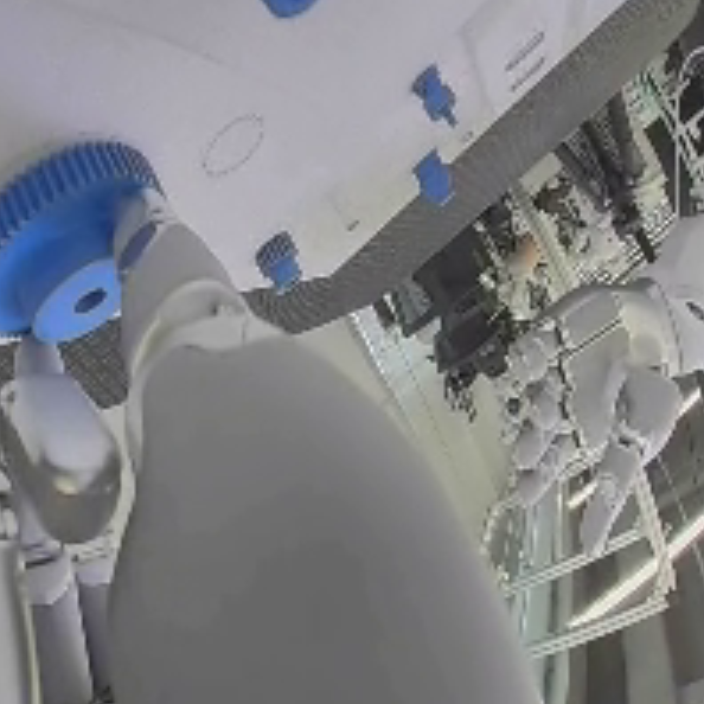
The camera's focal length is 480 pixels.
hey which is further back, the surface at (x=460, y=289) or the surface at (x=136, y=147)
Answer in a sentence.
The surface at (x=460, y=289) is the farther one.
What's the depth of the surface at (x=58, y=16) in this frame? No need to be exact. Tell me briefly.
7cm.
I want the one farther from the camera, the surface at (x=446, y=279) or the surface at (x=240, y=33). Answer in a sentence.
That's the surface at (x=446, y=279).
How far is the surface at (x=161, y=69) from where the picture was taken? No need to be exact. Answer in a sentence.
The camera is 10cm from the surface at (x=161, y=69).
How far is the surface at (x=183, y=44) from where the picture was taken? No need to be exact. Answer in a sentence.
The depth is 10cm.
